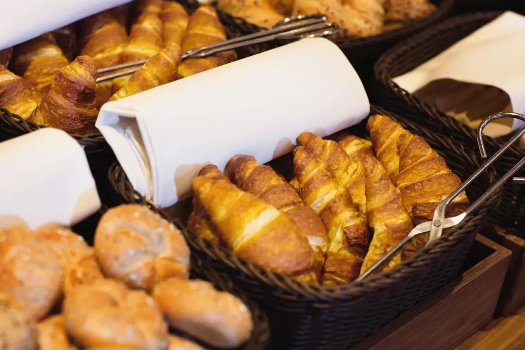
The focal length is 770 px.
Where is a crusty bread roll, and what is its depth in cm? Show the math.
Location: (139, 247)
Opposite edges: (97, 227), (188, 268)
Apparent size = √((188 - 97)² + (268 - 227)²) = 100 px
True size ≈ 8.7 cm
Distance from the camera = focal length · true size / apparent size = 770 · 8.7 / 100 = 67.0 cm
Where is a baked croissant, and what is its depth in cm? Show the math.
Location: (332, 218)
Opposite edges: (304, 147), (355, 277)
Apparent size = √((355 - 304)² + (277 - 147)²) = 140 px
True size ≈ 14.8 cm
Distance from the camera = focal length · true size / apparent size = 770 · 14.8 / 140 = 81.4 cm
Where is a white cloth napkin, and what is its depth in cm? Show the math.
Location: (232, 115)
Opposite edges: (115, 153), (356, 75)
Apparent size = √((356 - 115)² + (153 - 75)²) = 253 px
True size ≈ 28.0 cm
Distance from the camera = focal length · true size / apparent size = 770 · 28.0 / 253 = 85.2 cm
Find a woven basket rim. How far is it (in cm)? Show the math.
Location: (323, 290)
Opposite edges: (126, 201), (478, 224)
Apparent size = √((478 - 126)² + (224 - 201)²) = 353 px
True size ≈ 33.4 cm
Distance from the camera = focal length · true size / apparent size = 770 · 33.4 / 353 = 72.9 cm
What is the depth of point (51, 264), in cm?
65.0
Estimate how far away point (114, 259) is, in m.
0.656
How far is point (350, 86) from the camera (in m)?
0.958
